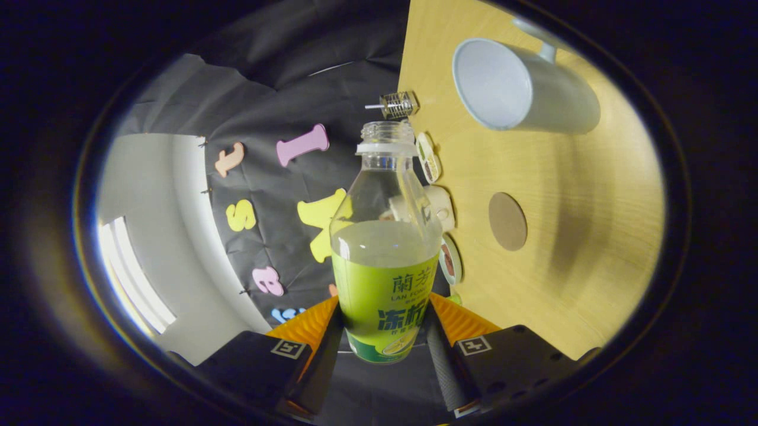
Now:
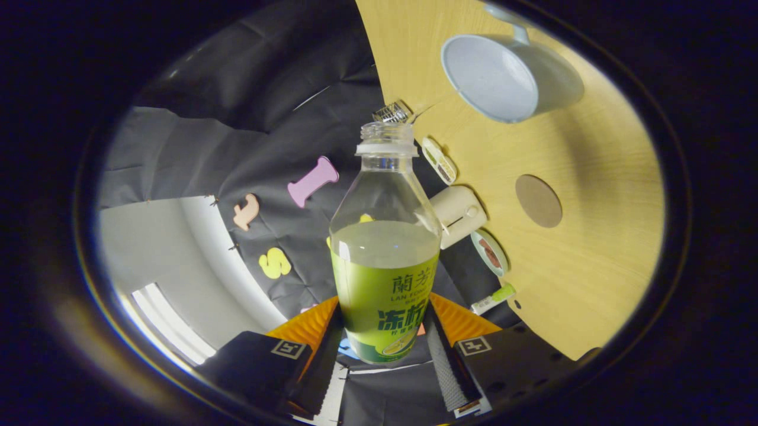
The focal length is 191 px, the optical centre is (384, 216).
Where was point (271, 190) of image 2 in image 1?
[260, 144]
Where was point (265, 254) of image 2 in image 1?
[234, 204]
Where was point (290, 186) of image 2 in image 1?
[279, 144]
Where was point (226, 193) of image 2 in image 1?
[217, 137]
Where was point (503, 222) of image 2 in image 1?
[468, 233]
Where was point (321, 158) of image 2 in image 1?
[317, 126]
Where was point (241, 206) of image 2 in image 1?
[227, 152]
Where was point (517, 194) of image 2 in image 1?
[489, 210]
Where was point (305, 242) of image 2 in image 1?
[276, 201]
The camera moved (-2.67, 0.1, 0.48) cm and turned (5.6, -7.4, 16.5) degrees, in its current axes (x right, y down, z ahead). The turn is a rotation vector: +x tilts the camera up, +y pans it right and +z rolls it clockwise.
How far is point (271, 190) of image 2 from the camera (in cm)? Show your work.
In image 1: (260, 144)
Lens distortion: too large to triangulate
Depth ~ 90.3 cm
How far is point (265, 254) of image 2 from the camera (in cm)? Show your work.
In image 1: (234, 204)
Lens distortion: too large to triangulate
Depth ~ 95.9 cm
